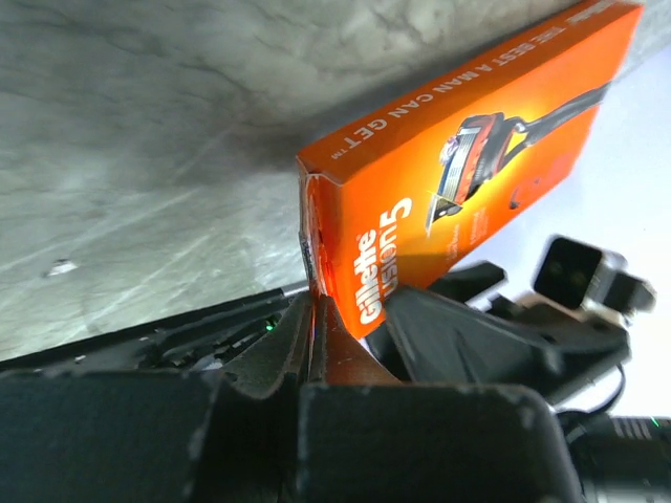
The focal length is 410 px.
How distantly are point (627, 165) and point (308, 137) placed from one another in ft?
1.415

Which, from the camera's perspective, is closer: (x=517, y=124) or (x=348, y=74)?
(x=348, y=74)

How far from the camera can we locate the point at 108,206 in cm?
12.8

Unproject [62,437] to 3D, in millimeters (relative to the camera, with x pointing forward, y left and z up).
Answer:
(31, 21, -14)

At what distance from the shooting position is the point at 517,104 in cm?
16.2

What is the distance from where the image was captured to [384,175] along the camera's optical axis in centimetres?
13.4

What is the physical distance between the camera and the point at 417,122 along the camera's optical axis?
5.49 inches

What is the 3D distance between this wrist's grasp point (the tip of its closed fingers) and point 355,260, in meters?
0.021

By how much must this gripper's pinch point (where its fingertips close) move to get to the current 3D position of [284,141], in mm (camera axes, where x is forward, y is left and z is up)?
(3, 12, 59)

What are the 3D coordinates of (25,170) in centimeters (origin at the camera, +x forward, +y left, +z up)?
(9.8, 7.5, 2.0)

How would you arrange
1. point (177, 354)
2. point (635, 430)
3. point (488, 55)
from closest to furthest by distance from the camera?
point (488, 55) < point (635, 430) < point (177, 354)

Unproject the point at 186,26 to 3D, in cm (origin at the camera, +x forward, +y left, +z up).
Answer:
(9.0, 3.3, 5.0)

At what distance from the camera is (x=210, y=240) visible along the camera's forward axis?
0.190 m

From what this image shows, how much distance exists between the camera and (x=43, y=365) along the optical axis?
20.6 cm

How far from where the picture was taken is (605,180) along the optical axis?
0.450 meters

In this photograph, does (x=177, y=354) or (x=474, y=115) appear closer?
(x=474, y=115)

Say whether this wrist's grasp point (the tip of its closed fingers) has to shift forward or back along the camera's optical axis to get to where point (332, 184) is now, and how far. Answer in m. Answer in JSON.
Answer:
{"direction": "back", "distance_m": 0.025}

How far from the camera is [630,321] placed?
243 mm

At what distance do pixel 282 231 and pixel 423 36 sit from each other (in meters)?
0.125

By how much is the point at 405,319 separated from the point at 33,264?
134mm

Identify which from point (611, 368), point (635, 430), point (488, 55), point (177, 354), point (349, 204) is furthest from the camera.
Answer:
point (177, 354)

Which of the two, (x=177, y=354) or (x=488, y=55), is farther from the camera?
(x=177, y=354)

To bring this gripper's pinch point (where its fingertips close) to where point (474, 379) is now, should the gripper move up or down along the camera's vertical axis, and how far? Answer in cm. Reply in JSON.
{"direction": "down", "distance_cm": 3.9}

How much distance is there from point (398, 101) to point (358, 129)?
22 millimetres

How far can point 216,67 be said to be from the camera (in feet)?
0.342

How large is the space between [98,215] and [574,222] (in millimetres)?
494

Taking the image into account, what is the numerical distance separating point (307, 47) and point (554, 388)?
6.89 inches
